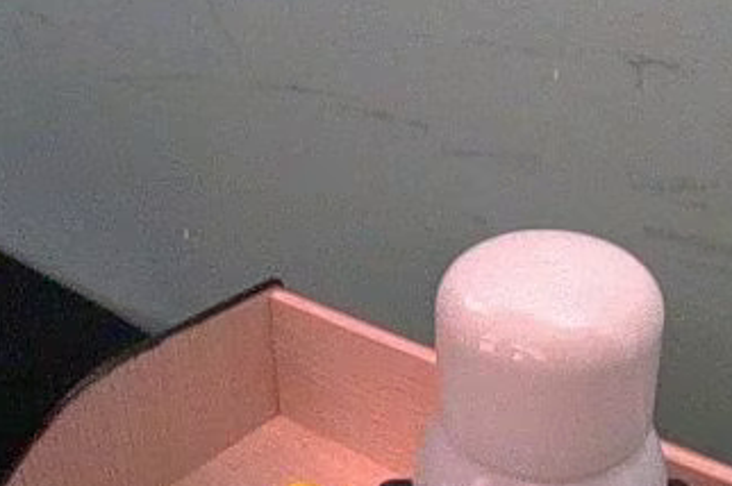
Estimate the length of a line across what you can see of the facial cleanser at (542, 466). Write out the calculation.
True size ≈ 3.9 cm
Opposite edges: (414, 470), (662, 464)
Apparent size = √((662 − 414)² + (470 − 464)²) = 248 px
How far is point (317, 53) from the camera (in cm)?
39.2
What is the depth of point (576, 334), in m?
0.117
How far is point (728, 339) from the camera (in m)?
0.318
